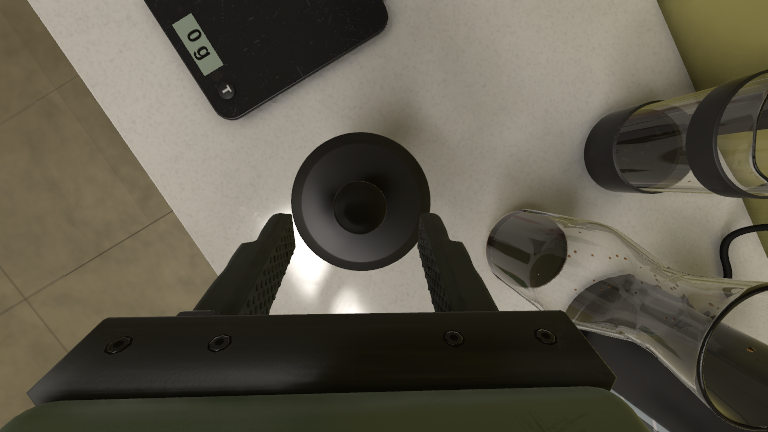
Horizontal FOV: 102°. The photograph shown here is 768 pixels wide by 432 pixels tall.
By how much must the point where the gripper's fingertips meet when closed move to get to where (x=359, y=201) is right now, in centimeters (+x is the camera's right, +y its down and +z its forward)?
(0.0, -1.6, 1.6)

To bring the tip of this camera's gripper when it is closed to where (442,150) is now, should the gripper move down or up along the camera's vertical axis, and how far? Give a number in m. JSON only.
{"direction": "up", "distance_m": 0.087}

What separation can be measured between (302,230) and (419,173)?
9.0 cm

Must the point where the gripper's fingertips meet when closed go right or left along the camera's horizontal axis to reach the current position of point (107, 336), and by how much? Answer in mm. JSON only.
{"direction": "left", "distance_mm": 46}

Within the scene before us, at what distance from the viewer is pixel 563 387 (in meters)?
0.060

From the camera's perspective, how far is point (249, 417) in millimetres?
52

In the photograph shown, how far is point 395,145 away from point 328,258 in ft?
0.299

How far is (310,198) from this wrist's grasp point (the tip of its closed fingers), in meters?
0.064

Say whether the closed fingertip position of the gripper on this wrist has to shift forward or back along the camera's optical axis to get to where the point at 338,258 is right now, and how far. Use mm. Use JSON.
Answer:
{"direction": "forward", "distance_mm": 56}

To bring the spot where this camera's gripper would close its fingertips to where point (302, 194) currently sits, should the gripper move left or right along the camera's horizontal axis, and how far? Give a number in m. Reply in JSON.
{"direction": "left", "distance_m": 0.041}

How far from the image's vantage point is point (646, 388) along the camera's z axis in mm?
304

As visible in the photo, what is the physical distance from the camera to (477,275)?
0.112m

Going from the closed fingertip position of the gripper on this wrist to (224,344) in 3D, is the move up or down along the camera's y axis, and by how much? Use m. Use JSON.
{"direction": "down", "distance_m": 0.020}

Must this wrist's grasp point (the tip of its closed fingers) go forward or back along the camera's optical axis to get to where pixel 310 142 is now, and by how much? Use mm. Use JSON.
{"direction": "forward", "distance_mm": 208}

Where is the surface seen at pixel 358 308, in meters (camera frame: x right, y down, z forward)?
(-0.032, 0.117, 0.397)

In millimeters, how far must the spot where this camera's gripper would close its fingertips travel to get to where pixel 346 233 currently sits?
54

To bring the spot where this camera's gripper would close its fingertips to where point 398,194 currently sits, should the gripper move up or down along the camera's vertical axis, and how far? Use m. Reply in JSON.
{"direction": "up", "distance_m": 0.022}

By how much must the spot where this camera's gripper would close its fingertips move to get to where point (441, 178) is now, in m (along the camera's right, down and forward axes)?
(0.084, -0.053, 0.220)

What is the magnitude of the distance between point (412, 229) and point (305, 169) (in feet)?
0.275

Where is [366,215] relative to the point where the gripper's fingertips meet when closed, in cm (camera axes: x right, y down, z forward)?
(0.4, -0.8, 1.7)
